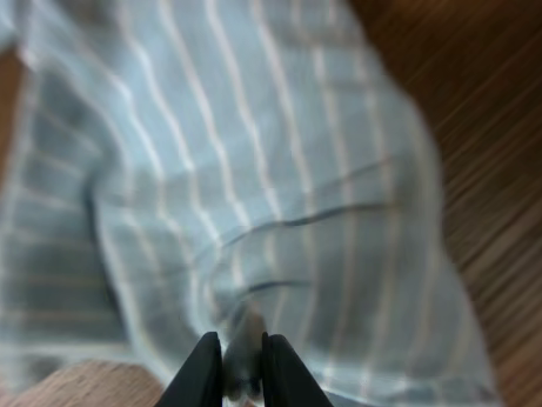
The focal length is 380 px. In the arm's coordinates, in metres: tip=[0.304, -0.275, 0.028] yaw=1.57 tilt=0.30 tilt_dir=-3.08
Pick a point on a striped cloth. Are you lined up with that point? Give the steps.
Striped cloth: at (223, 189)
Where the gripper would land: (250, 340)
Gap right in the image ≈ -0.007 m
Gap up in the image ≈ 0.039 m
Image right, in the arm's axes = (cos(yaw), sin(yaw)) = (cos(1.57), sin(1.57)) = (0.001, 1.000)
Image up, in the arm's axes = (-sin(yaw), cos(yaw)) = (-1.000, 0.001)
Move = gap right * image right + gap up * image up = -0.007 * (0.001, 1.000) + 0.039 * (-1.000, 0.001) = (-0.039, -0.007) m
Goal = tip + move = (0.304, -0.275) + (-0.039, -0.007) = (0.265, -0.282) m
Distance to move = sqrt((-0.039)^2 + (-0.007)^2) = 0.040 m
Lined up (within 0.02 m)? 0.040 >= 0.02, so no
